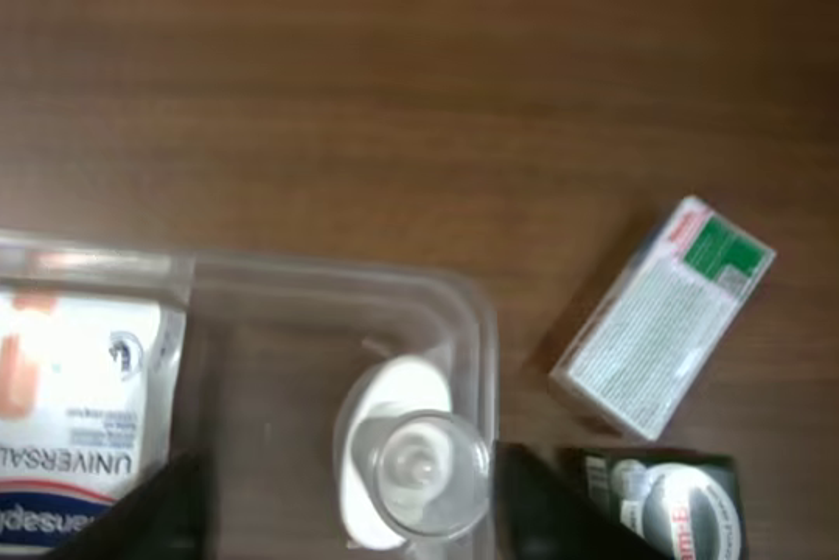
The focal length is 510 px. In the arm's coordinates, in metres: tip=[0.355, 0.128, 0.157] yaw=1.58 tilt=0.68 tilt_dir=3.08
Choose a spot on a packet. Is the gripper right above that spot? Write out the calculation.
Packet: pixel (73, 363)
Where the gripper would land: (348, 428)
Error right in the picture ≈ -0.118 m
Error up in the picture ≈ 0.027 m
Picture right, in the arm's axes = (cos(yaw), sin(yaw)) = (cos(1.58), sin(1.58)) = (-0.009, 1.000)
Picture up, in the arm's axes = (-sin(yaw), cos(yaw)) = (-1.000, -0.009)
Move = error right × picture right + error up × picture up = -0.118 × (-0.009, 1.000) + 0.027 × (-1.000, -0.009) = (-0.026, -0.118) m
Goal = tip + move = (0.355, 0.128) + (-0.026, -0.118) = (0.329, 0.010) m
Length of the move = √((-0.026)² + (-0.118)²) = 0.121 m
Lined up (within 0.02 m)? 0.121 ≥ 0.02, so no
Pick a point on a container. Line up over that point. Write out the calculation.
Container: pixel (299, 321)
Where the gripper would land: (348, 428)
Error right in the picture ≈ -0.027 m
Error up in the picture ≈ 0.055 m
Picture right, in the arm's axes = (cos(yaw), sin(yaw)) = (cos(1.58), sin(1.58)) = (-0.009, 1.000)
Picture up, in the arm's axes = (-sin(yaw), cos(yaw)) = (-1.000, -0.009)
Move = error right × picture right + error up × picture up = -0.027 × (-0.009, 1.000) + 0.055 × (-1.000, -0.009) = (-0.055, -0.027) m
Goal = tip + move = (0.355, 0.128) + (-0.055, -0.027) = (0.300, 0.101) m
Length of the move = √((-0.055)² + (-0.027)²) = 0.061 m
Lined up before the move (within 0.02 m)? 0.061 ≥ 0.02, so no
